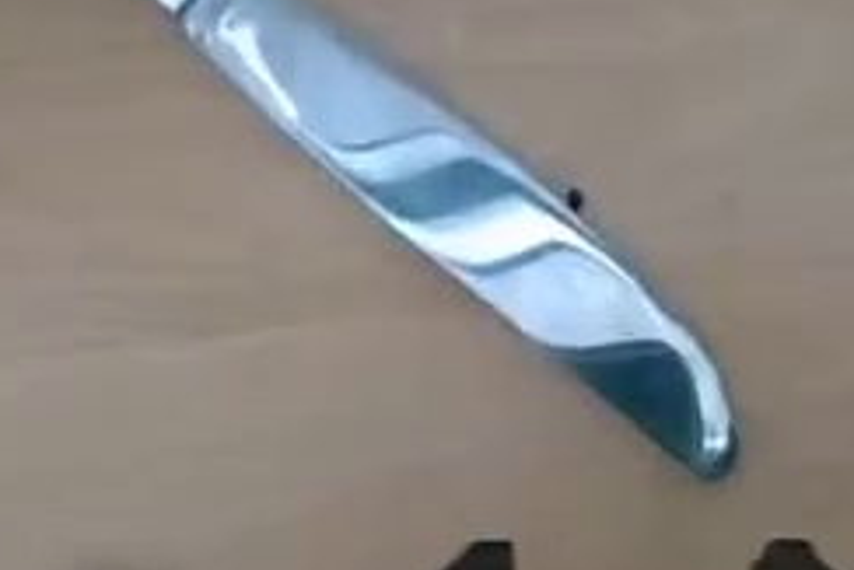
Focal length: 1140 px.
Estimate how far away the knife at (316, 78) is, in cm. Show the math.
Real size ≈ 1.8 cm
Endpoints: (277, 127), (352, 35)
Size in pixels = √((352 − 277)² + (127 − 35)²) = 119 px
Depth = focal length × real size / size in pixels = 1140 × 1.8 / 119 = 17.2 cm
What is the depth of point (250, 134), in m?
0.18
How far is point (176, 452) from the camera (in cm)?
18.0
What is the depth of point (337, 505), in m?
0.18
